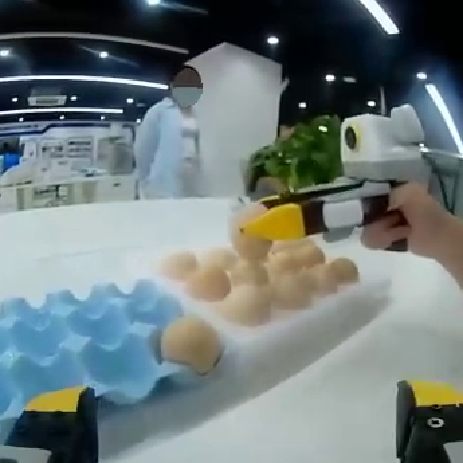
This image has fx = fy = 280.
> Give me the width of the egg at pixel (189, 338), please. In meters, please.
0.039
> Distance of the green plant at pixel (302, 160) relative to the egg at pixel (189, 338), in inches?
27.6
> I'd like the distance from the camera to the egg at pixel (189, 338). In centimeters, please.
16.3
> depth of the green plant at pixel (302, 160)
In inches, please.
29.6
